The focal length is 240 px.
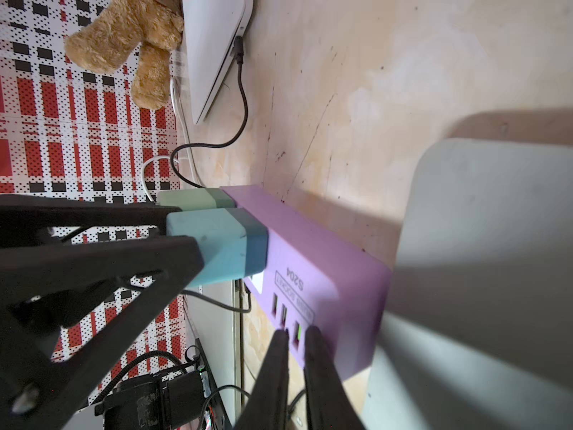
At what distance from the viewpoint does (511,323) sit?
0.06 meters

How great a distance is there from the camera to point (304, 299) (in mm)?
103

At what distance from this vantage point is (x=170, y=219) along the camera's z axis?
0.13 m

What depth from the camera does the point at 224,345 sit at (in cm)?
30.3

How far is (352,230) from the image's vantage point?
12.0 cm

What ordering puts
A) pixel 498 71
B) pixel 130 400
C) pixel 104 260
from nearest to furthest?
1. pixel 498 71
2. pixel 104 260
3. pixel 130 400

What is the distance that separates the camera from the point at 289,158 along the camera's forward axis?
16.5 centimetres

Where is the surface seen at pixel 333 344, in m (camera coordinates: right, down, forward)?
(0.018, 0.045, 0.089)

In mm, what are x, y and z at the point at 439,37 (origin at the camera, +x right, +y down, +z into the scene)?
(51, -55, 78)

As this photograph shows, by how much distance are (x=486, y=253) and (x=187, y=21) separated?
0.44 meters

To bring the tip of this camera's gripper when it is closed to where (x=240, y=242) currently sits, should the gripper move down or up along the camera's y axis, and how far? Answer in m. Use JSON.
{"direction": "up", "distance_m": 0.036}

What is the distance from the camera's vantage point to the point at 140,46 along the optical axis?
450mm

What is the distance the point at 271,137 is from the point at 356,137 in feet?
0.29

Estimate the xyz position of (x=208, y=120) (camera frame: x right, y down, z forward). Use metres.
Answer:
(-0.106, -0.121, 0.334)

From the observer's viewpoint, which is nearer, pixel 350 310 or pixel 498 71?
pixel 498 71

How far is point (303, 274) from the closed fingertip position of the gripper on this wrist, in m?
0.03

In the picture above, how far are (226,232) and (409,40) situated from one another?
10.7 centimetres

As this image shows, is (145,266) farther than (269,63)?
No

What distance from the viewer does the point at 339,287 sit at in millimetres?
88

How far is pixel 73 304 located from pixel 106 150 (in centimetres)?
58.2

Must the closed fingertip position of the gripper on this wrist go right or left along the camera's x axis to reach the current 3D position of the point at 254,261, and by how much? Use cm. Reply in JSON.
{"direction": "left", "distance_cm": 2.1}

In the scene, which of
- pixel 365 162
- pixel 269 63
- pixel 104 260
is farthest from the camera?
pixel 269 63

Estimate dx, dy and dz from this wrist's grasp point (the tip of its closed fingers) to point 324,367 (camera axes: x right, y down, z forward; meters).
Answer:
(0.008, -0.005, -0.020)

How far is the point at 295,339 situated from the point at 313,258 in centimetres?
3.9

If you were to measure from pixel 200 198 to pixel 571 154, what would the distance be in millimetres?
172

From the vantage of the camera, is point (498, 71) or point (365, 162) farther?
point (365, 162)

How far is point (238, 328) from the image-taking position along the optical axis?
0.884 feet
